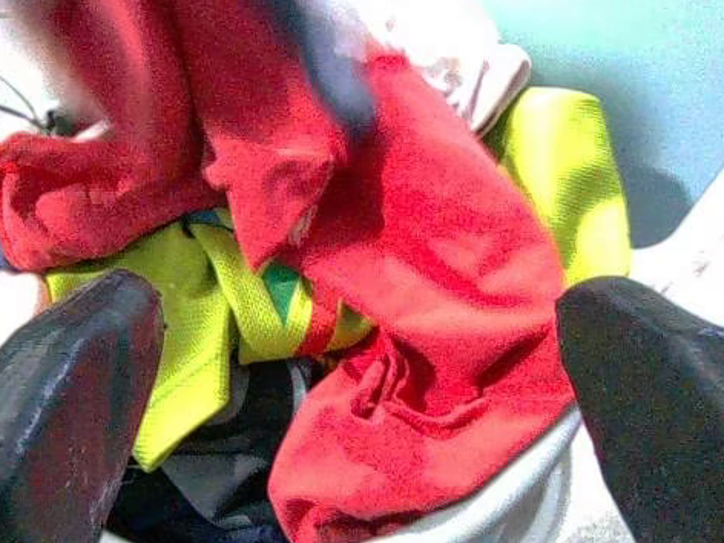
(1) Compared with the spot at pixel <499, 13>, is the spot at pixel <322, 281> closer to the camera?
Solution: Yes.
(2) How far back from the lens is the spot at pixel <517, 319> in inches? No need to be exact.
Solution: 10
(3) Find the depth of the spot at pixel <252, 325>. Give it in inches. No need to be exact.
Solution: 10
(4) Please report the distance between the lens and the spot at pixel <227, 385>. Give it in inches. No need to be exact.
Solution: 10
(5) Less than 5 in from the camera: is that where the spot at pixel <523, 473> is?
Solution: No.
